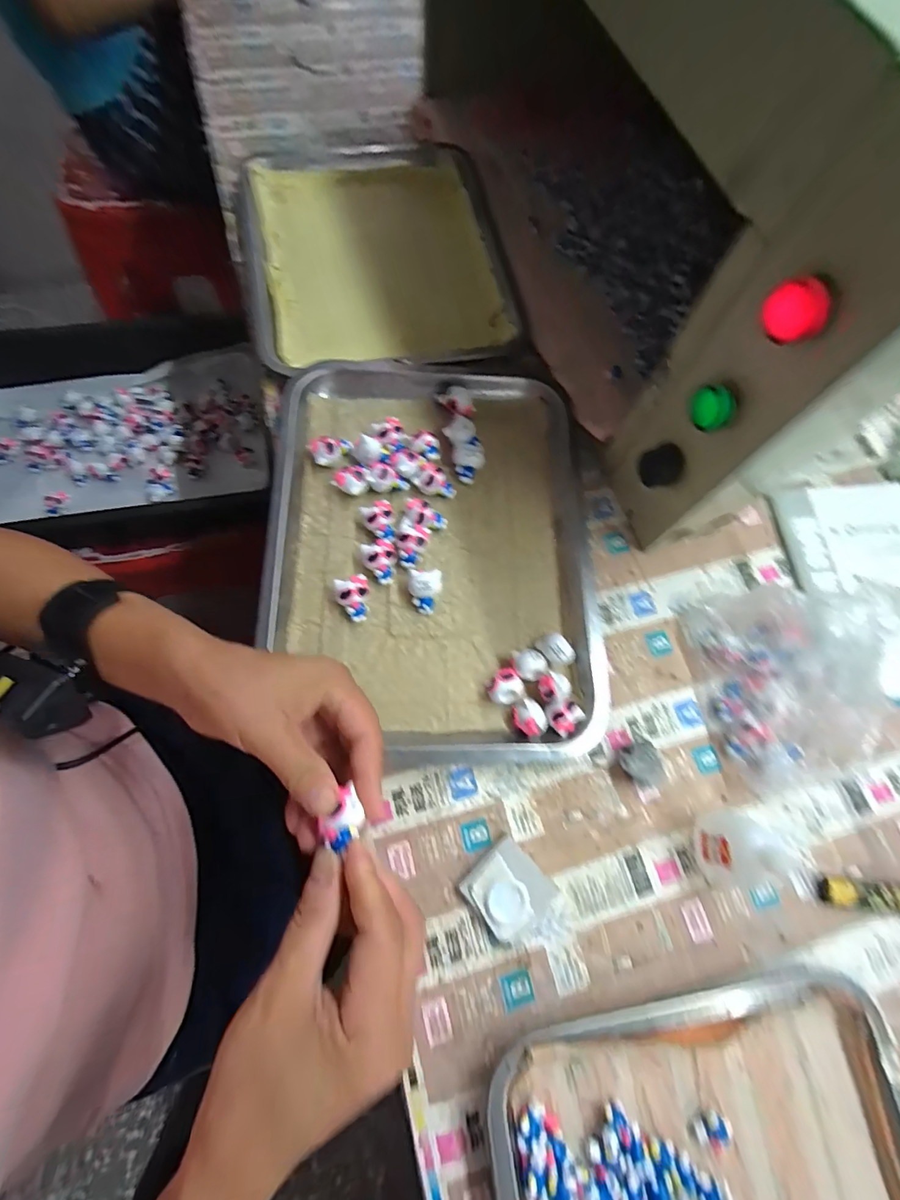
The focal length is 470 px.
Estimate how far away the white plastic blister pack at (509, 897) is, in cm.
32.2
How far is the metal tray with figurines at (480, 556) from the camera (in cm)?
39.5
